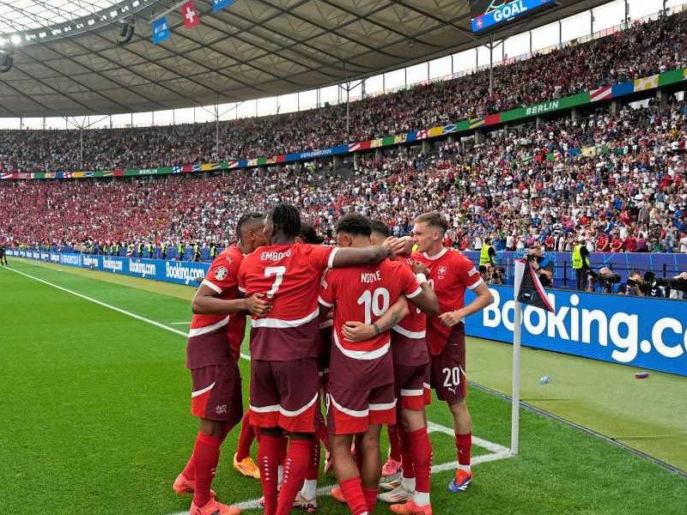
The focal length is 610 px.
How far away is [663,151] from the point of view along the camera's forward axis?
77.7 ft

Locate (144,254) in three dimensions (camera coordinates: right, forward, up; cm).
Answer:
(-1506, 4565, 23)

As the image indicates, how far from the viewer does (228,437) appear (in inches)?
236

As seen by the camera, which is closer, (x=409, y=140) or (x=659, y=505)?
(x=659, y=505)

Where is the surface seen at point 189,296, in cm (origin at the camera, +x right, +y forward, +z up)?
(-535, 2095, -135)

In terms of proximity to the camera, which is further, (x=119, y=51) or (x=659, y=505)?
(x=119, y=51)

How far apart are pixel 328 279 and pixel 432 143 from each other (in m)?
38.8

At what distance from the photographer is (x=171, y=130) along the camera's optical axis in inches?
2669

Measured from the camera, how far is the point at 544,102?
33279 mm

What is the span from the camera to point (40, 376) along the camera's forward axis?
27.2ft

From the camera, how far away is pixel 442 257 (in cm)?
517

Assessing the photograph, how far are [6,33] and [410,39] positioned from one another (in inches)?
1239

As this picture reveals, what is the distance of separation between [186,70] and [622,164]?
36.9m

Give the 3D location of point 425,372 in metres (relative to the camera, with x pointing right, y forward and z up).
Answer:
(0.59, 4.44, -0.83)

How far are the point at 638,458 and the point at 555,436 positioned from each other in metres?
0.78

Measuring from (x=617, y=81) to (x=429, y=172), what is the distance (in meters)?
10.9

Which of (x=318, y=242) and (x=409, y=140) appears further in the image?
(x=409, y=140)

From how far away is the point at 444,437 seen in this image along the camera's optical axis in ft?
19.5

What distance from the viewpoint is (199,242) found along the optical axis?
163 feet

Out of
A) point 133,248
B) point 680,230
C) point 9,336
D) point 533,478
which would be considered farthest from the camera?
point 133,248

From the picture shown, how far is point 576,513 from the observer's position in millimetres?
4243

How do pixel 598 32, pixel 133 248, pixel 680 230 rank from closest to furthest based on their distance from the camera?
pixel 680 230, pixel 598 32, pixel 133 248

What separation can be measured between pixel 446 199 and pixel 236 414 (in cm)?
2915
